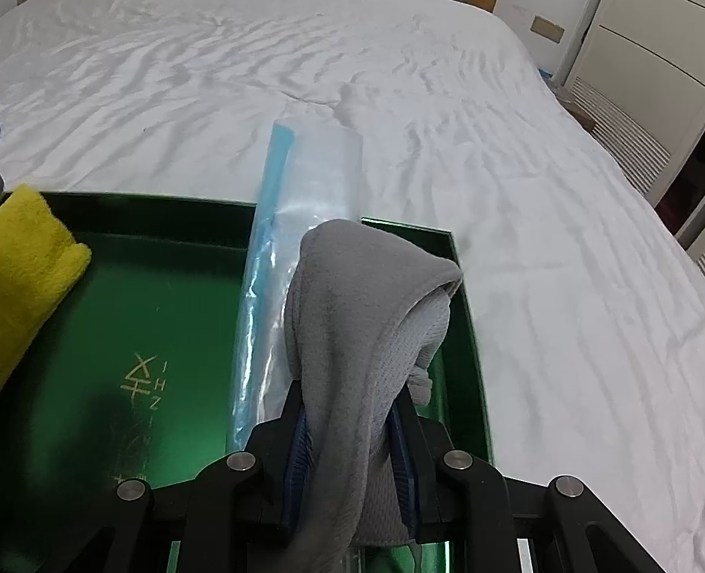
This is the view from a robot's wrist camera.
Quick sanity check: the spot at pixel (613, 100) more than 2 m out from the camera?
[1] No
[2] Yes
[1]
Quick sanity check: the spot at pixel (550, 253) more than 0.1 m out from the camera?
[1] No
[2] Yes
[2]
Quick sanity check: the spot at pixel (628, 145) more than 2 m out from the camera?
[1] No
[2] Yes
[1]
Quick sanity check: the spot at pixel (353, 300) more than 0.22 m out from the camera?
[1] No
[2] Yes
[1]
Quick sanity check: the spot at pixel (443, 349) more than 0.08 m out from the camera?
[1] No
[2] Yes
[2]
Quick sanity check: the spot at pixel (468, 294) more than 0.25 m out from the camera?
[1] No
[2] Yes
[1]
